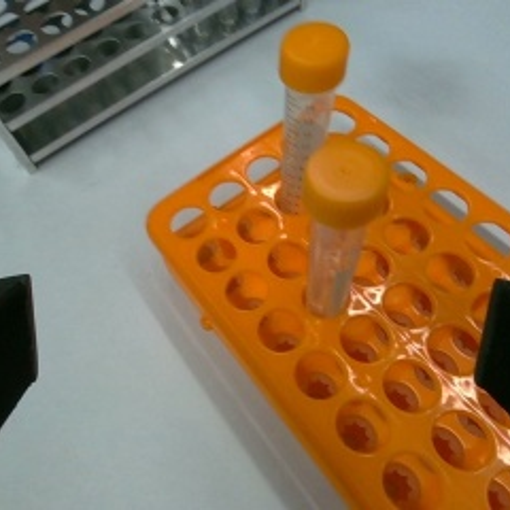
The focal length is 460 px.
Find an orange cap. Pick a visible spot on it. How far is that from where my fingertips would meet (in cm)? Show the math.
Where the fingertips would meet: at (244, 281), depth ≈ 11.2 cm
Orange cap: at (315, 41), depth ≈ 13.7 cm
Forward = object depth - fingertip depth = 13.7 - 11.2 = 2.5 cm
Right of the fingertips ≈ 2.3 cm
Down from the fingertips ≈ -7.0 cm
Distance = sqrt(forward^2 + right^2 + down^2) = sqrt(2.5^2 + 2.3^2 + (-7.0)^2) = 7.8 cm
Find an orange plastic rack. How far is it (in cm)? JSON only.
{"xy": [362, 375], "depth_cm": 16.8}
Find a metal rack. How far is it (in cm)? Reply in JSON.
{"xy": [71, 60], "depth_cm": 30.0}
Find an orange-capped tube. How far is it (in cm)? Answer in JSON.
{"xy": [347, 175], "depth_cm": 11.2}
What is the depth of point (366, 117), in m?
0.23
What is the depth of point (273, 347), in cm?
18.2
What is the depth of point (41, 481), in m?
0.21
